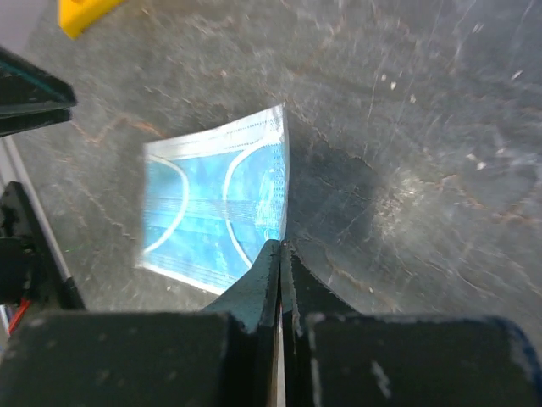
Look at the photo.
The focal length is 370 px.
From the lens, the point at <168, 60> is about 29.2 cm away.
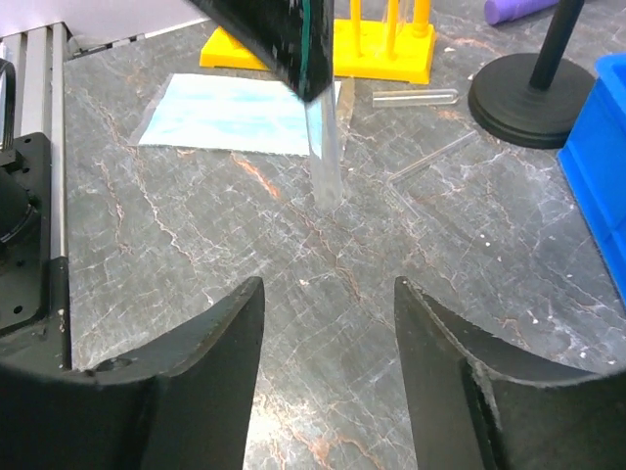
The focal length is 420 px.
From the lens, the point at <236, 25> is about 12.4 cm away.
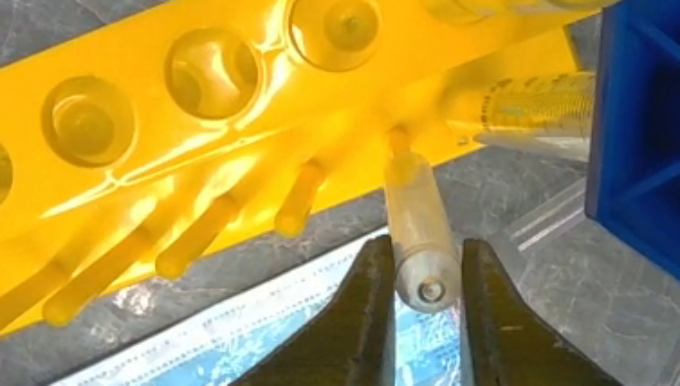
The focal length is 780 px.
From the lens, the point at <413, 31> is about 18.4 cm away.
